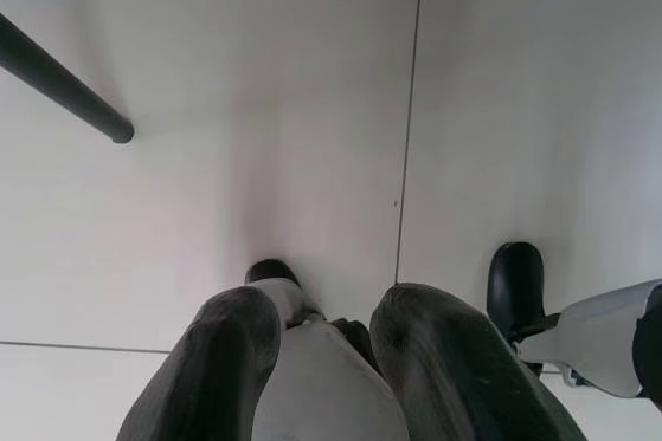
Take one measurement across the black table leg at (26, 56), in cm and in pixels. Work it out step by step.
True size ≈ 3.1 cm
Edges: (14, 75), (36, 43)
Size in pixels = sqrt((36 - 14)^2 + (75 - 43)^2) = 39 px
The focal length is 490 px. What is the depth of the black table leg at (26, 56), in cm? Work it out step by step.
Depth = focal length * true size / size in pixels = 490 * 3.1 / 39 = 38.9 cm
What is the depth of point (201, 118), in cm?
63.1
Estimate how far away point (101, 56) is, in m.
0.622
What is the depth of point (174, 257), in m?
0.654
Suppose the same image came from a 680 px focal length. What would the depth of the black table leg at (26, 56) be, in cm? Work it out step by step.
Depth = focal length * true size / size in pixels = 680 * 3.1 / 39 = 54.1 cm
